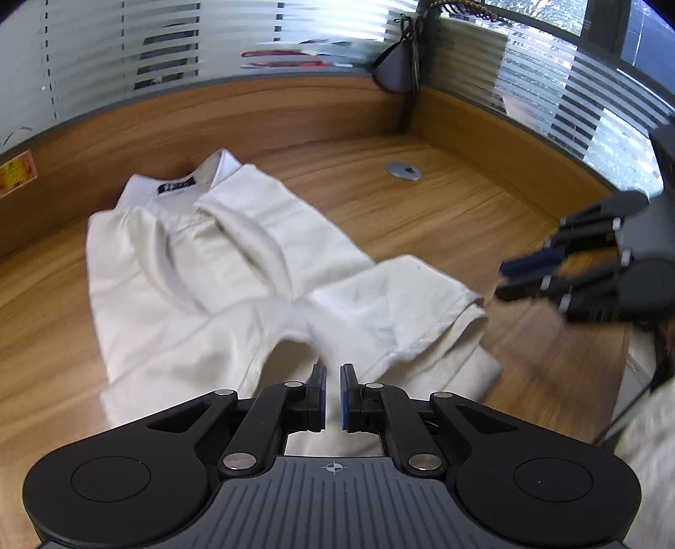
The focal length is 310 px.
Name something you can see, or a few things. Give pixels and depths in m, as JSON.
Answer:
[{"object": "wooden bench", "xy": [422, 220], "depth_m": 0.392}, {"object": "white shirt", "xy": [236, 270], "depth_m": 0.279}]

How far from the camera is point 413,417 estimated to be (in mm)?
77

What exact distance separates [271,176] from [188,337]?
27.5cm

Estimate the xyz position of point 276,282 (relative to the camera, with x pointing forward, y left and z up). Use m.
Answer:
(0.267, 0.049, 0.001)

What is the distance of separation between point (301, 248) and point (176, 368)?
16.1 centimetres

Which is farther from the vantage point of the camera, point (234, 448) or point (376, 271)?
point (376, 271)

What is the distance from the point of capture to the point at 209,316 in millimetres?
239

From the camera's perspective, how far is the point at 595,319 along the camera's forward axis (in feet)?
0.479

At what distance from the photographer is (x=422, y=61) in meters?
0.510

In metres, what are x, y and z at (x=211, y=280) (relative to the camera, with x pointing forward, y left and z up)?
(0.270, 0.111, 0.002)

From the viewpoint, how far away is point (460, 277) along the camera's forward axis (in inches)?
12.87

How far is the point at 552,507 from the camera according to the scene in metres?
0.036

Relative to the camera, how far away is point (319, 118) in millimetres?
477

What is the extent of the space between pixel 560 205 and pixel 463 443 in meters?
0.560

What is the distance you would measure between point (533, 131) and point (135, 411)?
682 millimetres

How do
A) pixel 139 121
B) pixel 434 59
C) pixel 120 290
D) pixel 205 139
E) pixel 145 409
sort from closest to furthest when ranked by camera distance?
1. pixel 145 409
2. pixel 120 290
3. pixel 139 121
4. pixel 205 139
5. pixel 434 59

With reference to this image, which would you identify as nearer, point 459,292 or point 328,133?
point 459,292

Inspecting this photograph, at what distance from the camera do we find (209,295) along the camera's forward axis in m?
0.258
